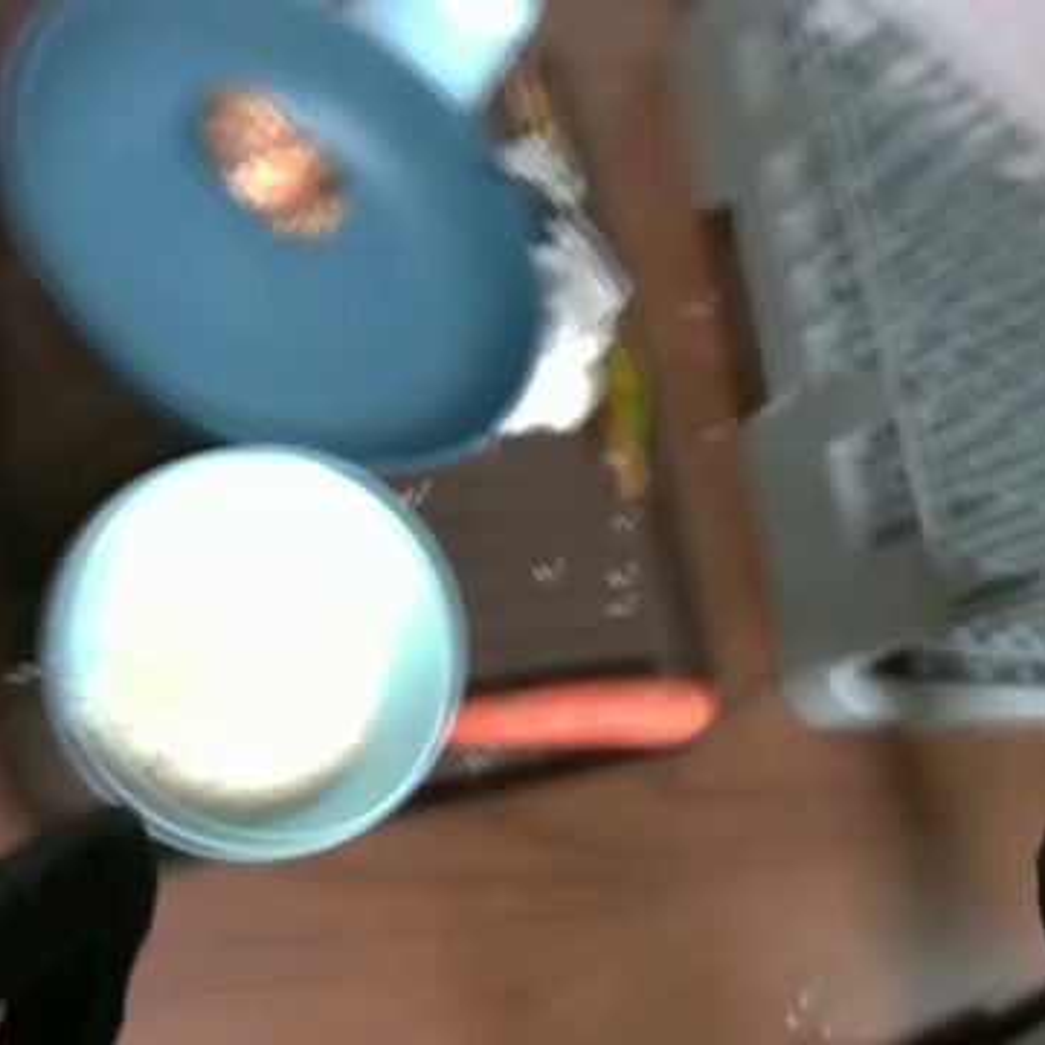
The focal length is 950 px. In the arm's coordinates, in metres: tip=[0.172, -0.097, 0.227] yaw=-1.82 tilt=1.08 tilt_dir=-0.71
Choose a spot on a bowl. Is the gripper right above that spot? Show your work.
Bowl: pixel (239, 506)
Going straight down, the gripper lands at: (53, 928)
Gap right in the image: about 0.016 m
Gap up in the image: about 0.123 m
Image right, in the arm's axes = (cos(yaw), sin(yaw)) = (cos(-1.82), sin(-1.82)) = (-0.247, -0.969)
Image up, in the arm's axes = (-sin(yaw), cos(yaw)) = (0.969, -0.247)
Move = gap right * image right + gap up * image up = 0.016 * (-0.247, -0.969) + 0.123 * (0.969, -0.247) = (0.115, -0.046) m
Goal = tip + move = (0.172, -0.097) + (0.115, -0.046) = (0.287, -0.143) m
Distance to move = sqrt(0.115^2 + (-0.046)^2) = 0.124 m
Lined up (within 0.02 m)? 0.124 >= 0.02, so no
